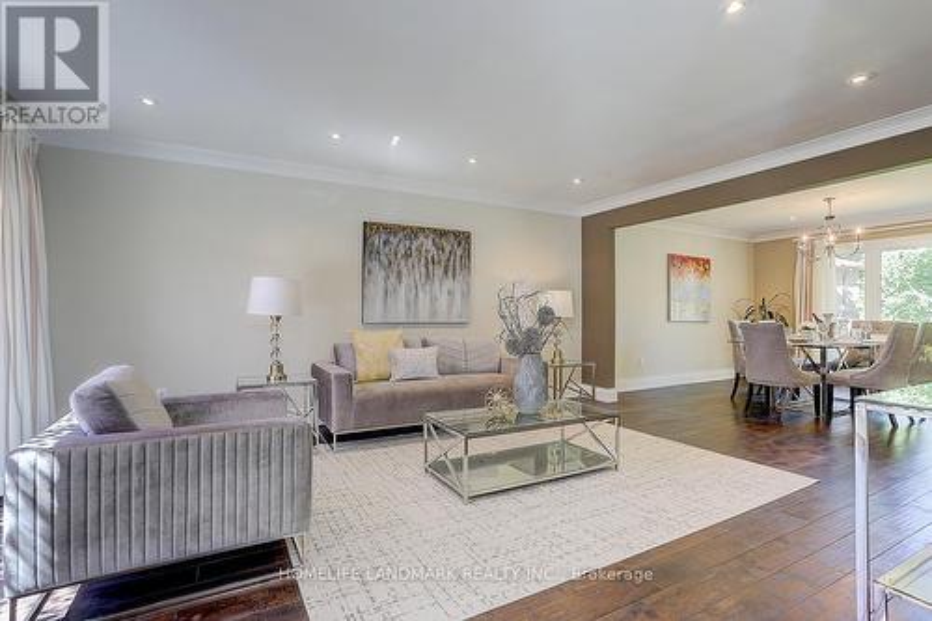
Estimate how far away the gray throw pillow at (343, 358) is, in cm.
448.6
